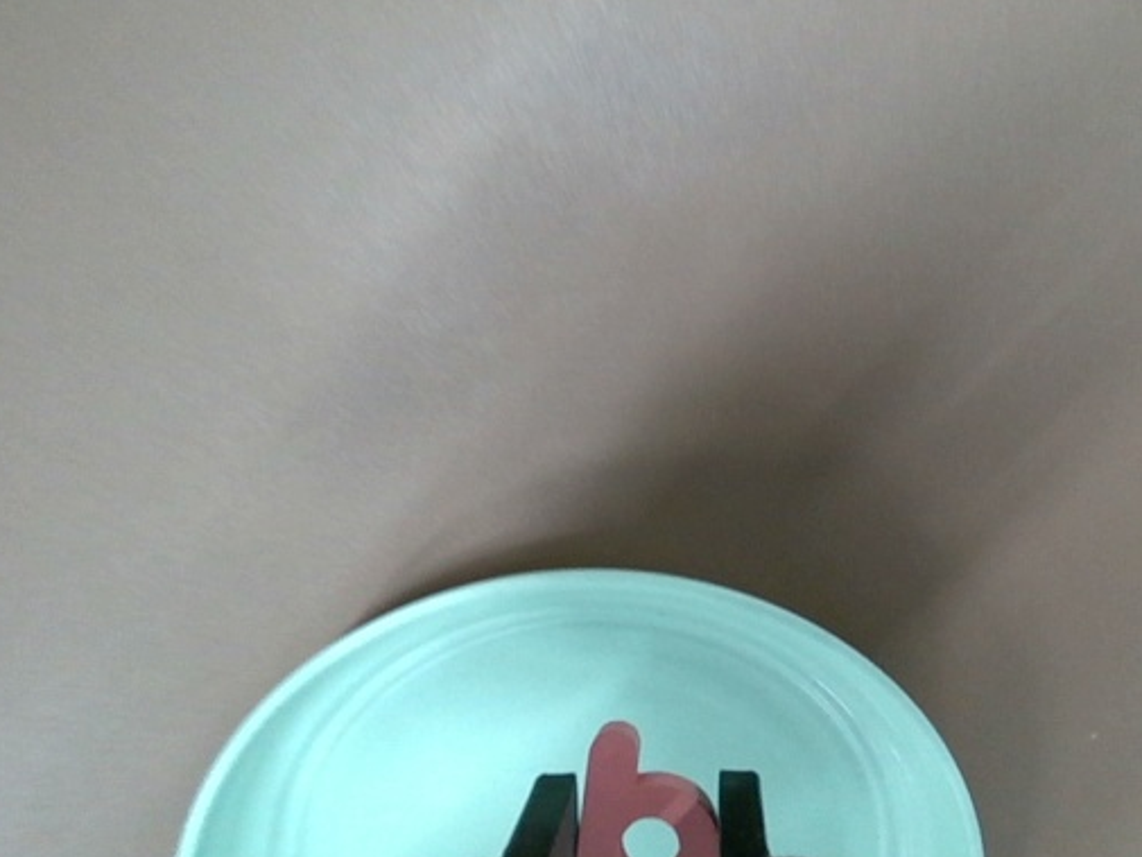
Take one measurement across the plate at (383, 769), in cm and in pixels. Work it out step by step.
Actual size ≈ 16.3 cm
Edges: (211, 772), (931, 729)
Size in the image = √((931 − 211)² + (772 − 729)²) = 721 px
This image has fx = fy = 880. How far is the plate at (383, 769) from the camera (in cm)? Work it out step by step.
Depth = focal length × actual size ÷ size in the image = 880 × 16.3 ÷ 721 = 19.9 cm
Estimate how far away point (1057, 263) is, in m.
0.203
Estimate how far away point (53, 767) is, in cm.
21.6
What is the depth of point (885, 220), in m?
0.197
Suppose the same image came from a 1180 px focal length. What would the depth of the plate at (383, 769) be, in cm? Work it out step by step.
Depth = focal length × actual size ÷ size in the image = 1180 × 16.3 ÷ 721 = 26.7 cm
